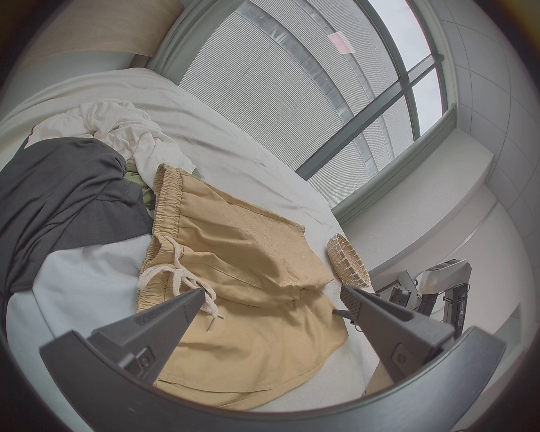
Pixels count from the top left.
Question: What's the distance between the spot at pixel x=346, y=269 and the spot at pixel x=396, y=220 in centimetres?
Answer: ~167.4 centimeters

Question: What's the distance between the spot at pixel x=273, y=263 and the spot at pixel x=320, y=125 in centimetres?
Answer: ~139.1 centimeters

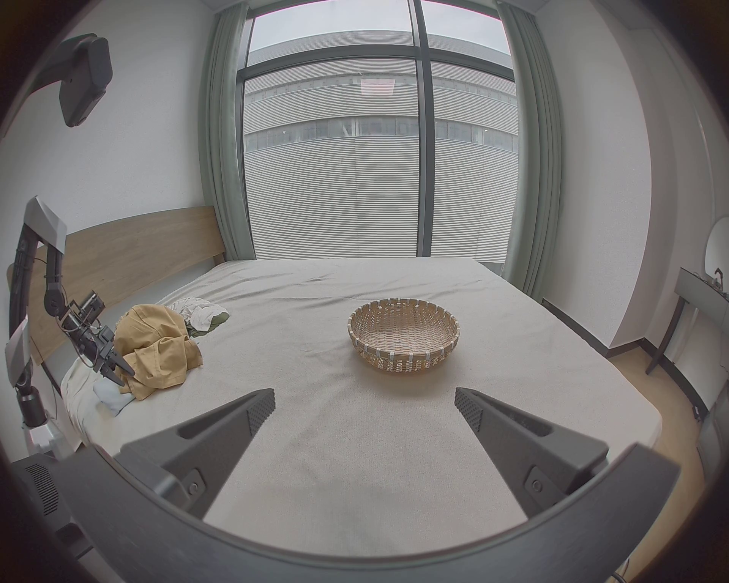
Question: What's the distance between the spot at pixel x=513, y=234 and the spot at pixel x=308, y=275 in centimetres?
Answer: ~144.4 centimeters

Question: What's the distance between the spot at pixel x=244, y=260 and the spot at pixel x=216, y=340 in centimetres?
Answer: ~108.3 centimeters

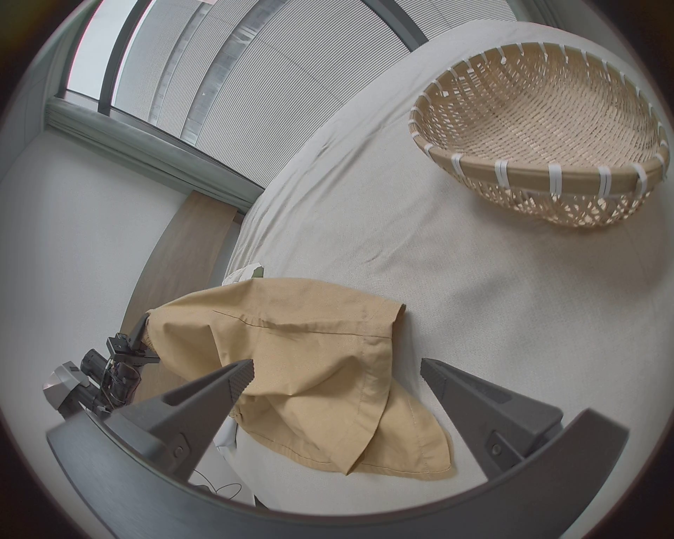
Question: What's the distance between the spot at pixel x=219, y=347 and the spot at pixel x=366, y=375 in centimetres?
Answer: ~17.8 centimeters

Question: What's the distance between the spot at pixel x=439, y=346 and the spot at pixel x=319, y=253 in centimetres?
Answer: ~24.6 centimeters

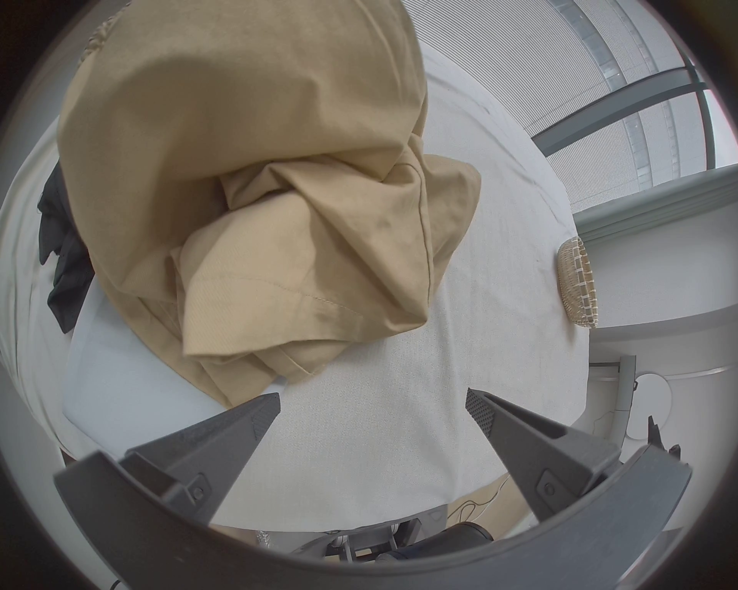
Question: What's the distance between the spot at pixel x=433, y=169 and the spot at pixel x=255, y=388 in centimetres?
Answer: ~18.1 centimeters

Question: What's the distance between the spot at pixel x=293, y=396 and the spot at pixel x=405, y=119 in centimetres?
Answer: ~18.6 centimeters

